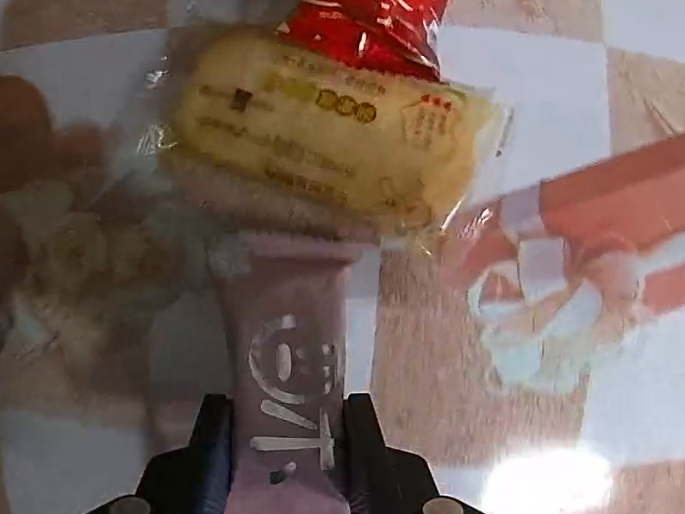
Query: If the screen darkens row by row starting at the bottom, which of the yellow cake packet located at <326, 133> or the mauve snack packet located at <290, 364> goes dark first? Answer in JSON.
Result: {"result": "the mauve snack packet"}
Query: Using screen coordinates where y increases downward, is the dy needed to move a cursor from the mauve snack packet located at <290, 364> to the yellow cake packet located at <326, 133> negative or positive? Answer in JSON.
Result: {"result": "negative"}
